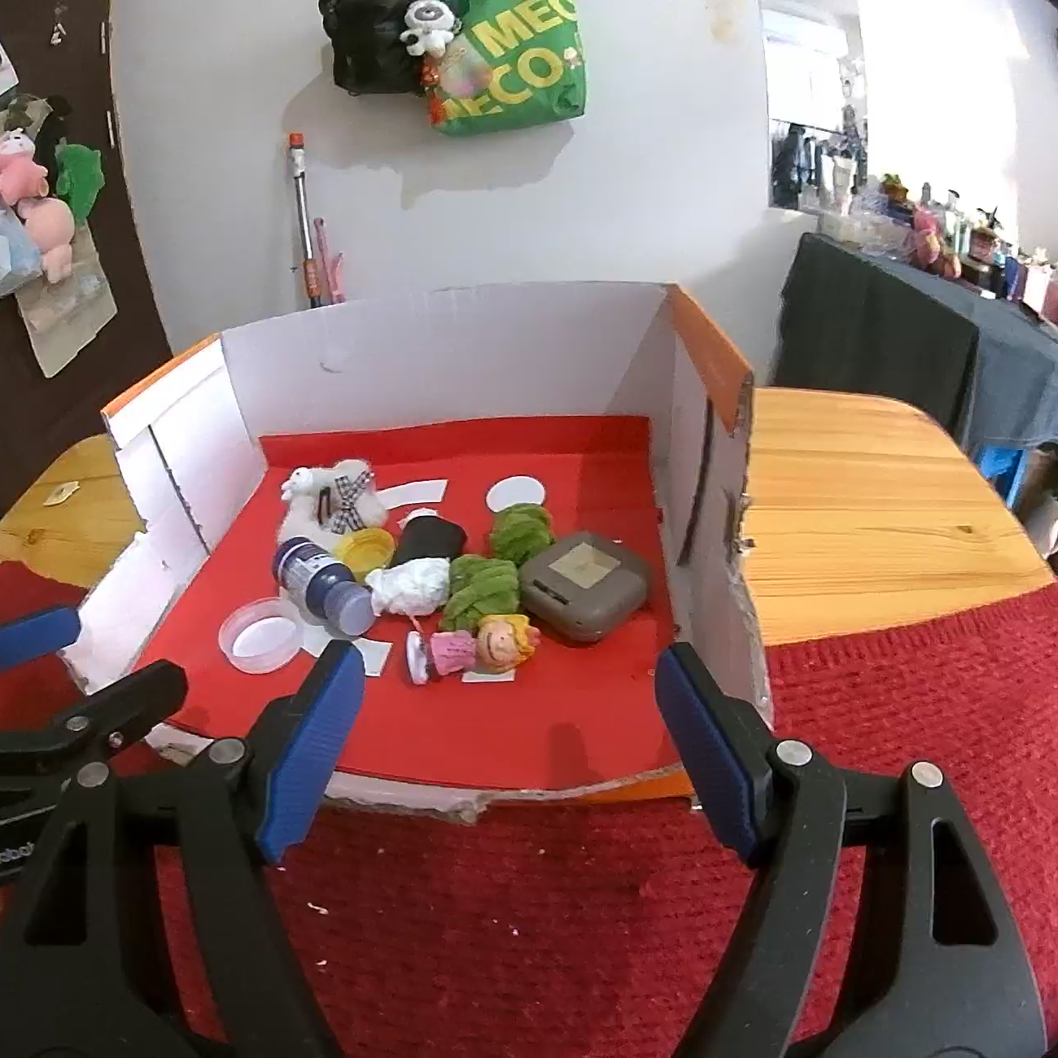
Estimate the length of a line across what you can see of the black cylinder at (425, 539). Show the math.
True size ≈ 3.4 cm
Edges: (396, 543), (466, 534)
Size in the image = √((466 - 396)² + (543 - 534)²) = 71 px
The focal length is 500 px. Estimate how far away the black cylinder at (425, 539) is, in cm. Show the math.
Depth = focal length × true size / size in the image = 500 × 3.4 / 71 = 23.9 cm
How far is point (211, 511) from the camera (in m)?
0.269
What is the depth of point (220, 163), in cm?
91.7
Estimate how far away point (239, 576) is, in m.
0.247
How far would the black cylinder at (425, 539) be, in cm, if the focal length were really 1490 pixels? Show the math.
Depth = focal length × true size / size in the image = 1490 × 3.4 / 71 = 71.4 cm
